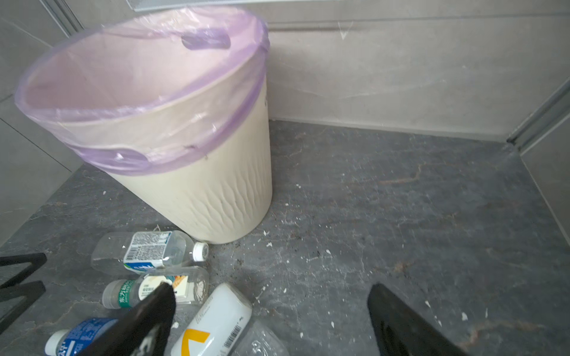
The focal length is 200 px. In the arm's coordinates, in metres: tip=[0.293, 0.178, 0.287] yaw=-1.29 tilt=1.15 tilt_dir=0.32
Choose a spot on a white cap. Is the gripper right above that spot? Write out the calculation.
White cap: at (58, 338)
Going straight down, the gripper lands at: (288, 330)
Offset right in the image: about -0.337 m
Offset up in the image: about -0.006 m
Image right, in the arm's axes = (cos(yaw), sin(yaw)) = (cos(-1.29), sin(-1.29)) = (0.277, -0.961)
Image up, in the arm's axes = (-sin(yaw), cos(yaw)) = (0.961, 0.277)
Move = offset right * image right + offset up * image up = -0.337 * (0.277, -0.961) + (-0.006) * (0.961, 0.277) = (-0.099, 0.322) m
Goal = tip + move = (0.293, 0.178) + (-0.099, 0.322) = (0.194, 0.500) m
Length of the move = sqrt((-0.099)^2 + 0.322^2) = 0.337 m
Lined up (within 0.02 m)? 0.337 >= 0.02, so no
